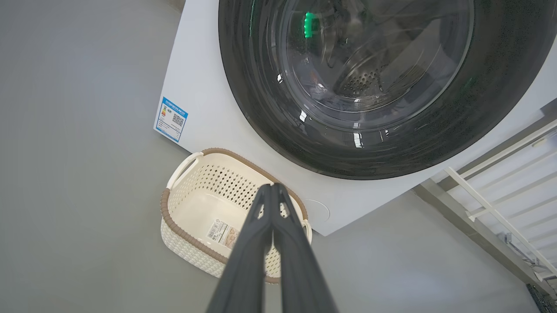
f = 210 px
Input: How far is pixel (272, 119) from the white railing at pixel (491, 204)? Round it.
Output: 72 inches
Input: What's nearer the camera in this picture, the white railing at pixel (491, 204) or the basket at pixel (174, 226)?
Output: The basket
Input: Length of the straight line joining the basket at pixel (174, 226) and pixel (426, 119)? Round it.
Output: 17 inches
Input: Is pixel (358, 171) or pixel (99, 121) the nearer one?
Output: Pixel (358, 171)
Input: How far is pixel (99, 121) to pixel (201, 155)? Round it.
Output: 11 inches
Input: Is the separation between pixel (201, 155) and the camera under 10 inches? Yes or no?
Output: No
Input: Depth reading at pixel (426, 119)? Round it.
Output: 14 inches
